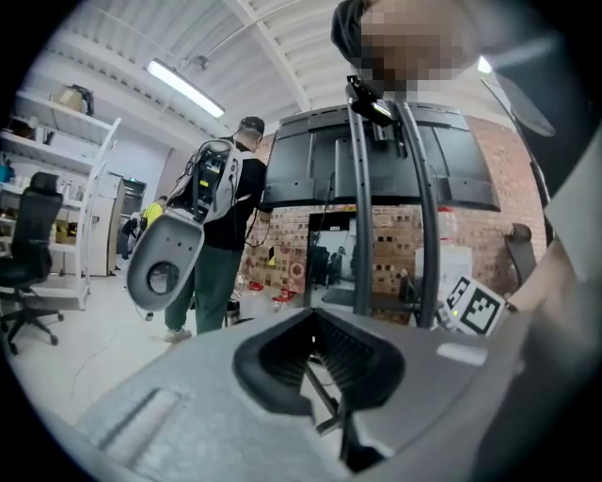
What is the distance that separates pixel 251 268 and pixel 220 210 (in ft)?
1.826

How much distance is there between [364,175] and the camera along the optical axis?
400mm

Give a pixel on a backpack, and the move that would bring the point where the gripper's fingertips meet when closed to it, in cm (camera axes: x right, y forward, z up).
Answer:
[220, 207], offset (-37.3, 44.6, 19.3)

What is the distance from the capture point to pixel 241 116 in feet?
5.630

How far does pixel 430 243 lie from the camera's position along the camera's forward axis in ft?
1.028

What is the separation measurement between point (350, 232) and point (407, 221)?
1.972 ft

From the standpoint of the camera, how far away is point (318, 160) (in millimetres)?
590

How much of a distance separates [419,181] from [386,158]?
0.523 ft

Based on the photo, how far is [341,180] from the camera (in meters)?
0.505

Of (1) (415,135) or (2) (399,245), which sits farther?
(2) (399,245)

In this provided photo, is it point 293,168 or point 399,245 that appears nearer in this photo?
point 293,168

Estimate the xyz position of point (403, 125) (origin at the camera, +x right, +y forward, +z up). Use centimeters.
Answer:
(36.5, 37.4, 42.0)

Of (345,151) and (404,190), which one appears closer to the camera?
(404,190)

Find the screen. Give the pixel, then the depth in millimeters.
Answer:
(377, 159), 447 millimeters

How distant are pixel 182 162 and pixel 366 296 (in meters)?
3.981

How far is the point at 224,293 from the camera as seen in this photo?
0.691 m

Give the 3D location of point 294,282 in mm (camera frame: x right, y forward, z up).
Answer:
(-61, 847, -265)

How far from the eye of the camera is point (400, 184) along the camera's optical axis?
0.399m

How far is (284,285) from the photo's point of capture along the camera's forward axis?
2.863ft
